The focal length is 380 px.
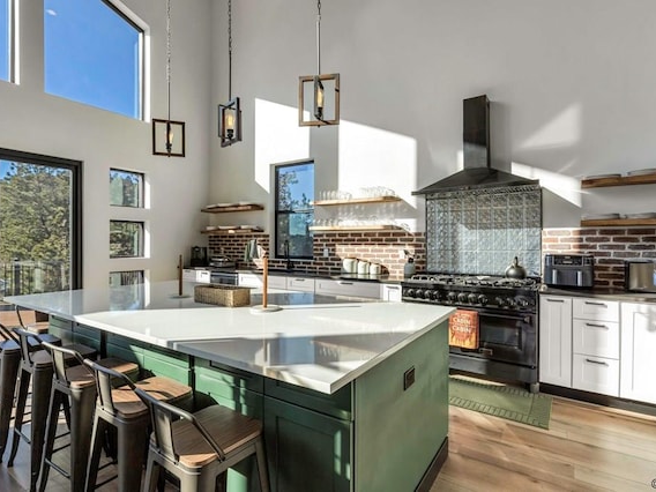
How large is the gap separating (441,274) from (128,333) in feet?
10.9

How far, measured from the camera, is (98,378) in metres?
1.59

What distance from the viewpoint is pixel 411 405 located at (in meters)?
1.80

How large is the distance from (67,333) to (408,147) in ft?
12.4

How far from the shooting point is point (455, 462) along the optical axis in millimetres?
2251

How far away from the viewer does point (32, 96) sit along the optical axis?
4.36m

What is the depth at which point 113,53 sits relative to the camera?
5292mm

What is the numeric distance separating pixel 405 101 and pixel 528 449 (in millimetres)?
3723

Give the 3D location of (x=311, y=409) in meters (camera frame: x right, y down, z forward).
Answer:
(-0.06, 0.61, 1.44)

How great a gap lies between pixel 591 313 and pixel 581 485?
142 centimetres

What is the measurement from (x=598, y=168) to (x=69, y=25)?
6.17m

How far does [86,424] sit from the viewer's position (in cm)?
180

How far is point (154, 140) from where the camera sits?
3.25 metres

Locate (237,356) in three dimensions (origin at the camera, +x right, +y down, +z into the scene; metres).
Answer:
(-0.33, 0.40, 1.39)

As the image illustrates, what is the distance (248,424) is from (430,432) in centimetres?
105

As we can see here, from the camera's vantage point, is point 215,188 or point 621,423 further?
point 215,188

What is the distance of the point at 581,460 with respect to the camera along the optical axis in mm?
2277

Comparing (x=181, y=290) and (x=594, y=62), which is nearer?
(x=181, y=290)

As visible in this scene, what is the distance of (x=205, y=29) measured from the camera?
6.40m

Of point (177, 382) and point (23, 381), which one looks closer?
point (177, 382)

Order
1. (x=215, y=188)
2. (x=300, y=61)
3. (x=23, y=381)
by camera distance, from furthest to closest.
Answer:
1. (x=215, y=188)
2. (x=300, y=61)
3. (x=23, y=381)

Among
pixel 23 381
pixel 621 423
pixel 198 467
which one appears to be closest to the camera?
pixel 198 467

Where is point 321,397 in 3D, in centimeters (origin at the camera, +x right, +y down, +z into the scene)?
(-2, 56, 141)
